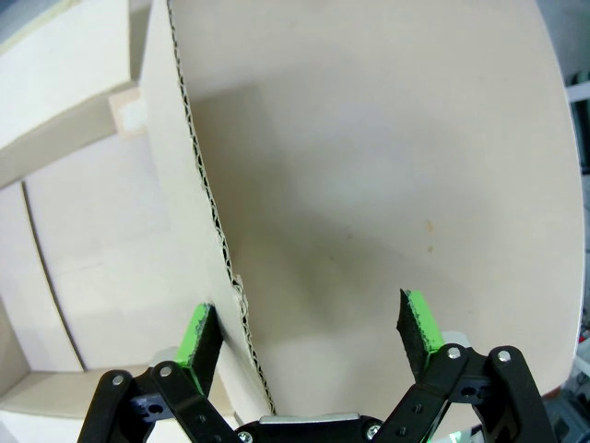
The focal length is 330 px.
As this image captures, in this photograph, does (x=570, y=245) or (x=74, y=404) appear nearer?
(x=74, y=404)

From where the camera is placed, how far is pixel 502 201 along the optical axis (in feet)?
1.000

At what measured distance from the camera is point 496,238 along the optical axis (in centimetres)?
31.1

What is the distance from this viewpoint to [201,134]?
0.300m

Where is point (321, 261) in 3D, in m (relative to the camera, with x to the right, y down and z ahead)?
(0.024, 0.031, 0.317)

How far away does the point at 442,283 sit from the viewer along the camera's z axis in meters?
0.319

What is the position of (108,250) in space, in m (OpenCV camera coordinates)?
(-0.196, 0.023, 0.315)

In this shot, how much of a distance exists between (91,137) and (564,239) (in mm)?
527

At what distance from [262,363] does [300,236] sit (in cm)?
14.2

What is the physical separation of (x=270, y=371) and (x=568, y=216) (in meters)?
0.388

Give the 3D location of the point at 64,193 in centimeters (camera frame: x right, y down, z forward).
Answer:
(-25.2, -3.8, 30.6)

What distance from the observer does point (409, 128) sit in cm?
29.6

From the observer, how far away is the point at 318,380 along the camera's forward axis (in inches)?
13.31

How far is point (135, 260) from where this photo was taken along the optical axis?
0.315 m

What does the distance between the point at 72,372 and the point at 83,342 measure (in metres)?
0.058

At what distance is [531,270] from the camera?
0.316 metres

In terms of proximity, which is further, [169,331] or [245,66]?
[169,331]

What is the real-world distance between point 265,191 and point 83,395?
0.295 metres

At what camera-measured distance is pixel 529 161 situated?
29.7cm

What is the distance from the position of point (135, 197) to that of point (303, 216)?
16.7 centimetres

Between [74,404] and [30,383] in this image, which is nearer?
[74,404]
